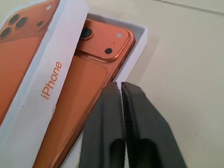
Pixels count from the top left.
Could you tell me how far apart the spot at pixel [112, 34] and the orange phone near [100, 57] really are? The distance is about 2.6 cm.
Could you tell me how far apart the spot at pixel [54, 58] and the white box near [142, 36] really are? The distance is about 7.6 cm.
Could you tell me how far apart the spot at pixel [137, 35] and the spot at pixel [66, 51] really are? The distance is about 6.6 cm.
